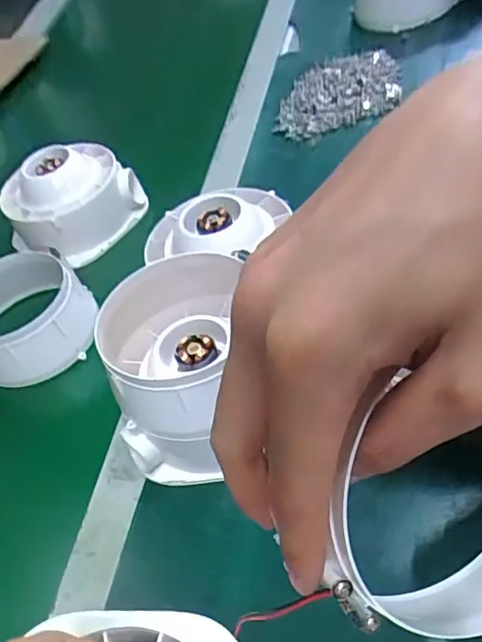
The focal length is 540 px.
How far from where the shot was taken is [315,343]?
131mm

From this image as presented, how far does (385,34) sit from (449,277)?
0.712m

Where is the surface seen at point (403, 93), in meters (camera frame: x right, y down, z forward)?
(0.186, -0.224, 0.697)

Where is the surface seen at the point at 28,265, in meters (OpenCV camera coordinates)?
(-0.198, -0.034, 0.580)

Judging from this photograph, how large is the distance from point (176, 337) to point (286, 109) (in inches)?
15.70

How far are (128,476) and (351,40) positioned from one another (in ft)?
2.268

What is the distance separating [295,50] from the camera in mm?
867

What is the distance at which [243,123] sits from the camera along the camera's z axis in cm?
71.9

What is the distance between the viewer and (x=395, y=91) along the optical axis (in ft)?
2.244

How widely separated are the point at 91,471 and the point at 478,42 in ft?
2.455

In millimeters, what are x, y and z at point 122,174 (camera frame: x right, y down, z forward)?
(-115, -126, 639)

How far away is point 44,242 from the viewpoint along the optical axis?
632 millimetres

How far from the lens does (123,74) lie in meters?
1.322

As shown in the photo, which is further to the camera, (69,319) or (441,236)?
(69,319)

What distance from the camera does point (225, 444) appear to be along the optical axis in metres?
0.174

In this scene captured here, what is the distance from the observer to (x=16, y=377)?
1.684ft

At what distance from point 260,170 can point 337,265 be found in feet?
1.700

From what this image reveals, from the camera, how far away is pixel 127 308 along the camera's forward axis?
0.443m

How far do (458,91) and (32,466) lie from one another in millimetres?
797
